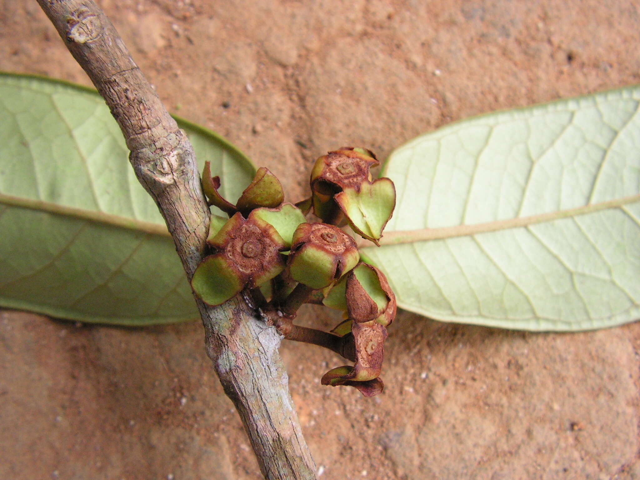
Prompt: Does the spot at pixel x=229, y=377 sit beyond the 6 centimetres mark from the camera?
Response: yep

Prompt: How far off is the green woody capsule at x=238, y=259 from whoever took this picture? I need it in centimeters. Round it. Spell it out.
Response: eight centimetres

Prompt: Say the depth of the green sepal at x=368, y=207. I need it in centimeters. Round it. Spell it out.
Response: nine centimetres

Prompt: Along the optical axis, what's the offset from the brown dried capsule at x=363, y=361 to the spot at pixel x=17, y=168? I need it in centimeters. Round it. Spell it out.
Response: three centimetres

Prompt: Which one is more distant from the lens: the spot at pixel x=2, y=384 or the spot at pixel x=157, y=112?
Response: the spot at pixel x=2, y=384

